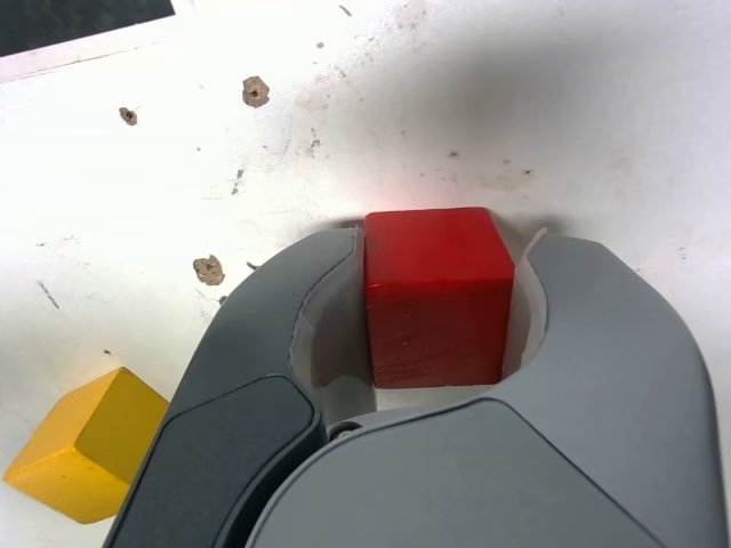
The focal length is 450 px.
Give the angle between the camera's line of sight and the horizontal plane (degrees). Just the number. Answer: 56
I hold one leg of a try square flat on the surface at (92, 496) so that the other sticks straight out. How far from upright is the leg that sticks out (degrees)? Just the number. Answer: 1
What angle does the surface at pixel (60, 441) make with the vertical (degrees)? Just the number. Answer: 2
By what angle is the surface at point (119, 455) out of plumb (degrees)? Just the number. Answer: 1
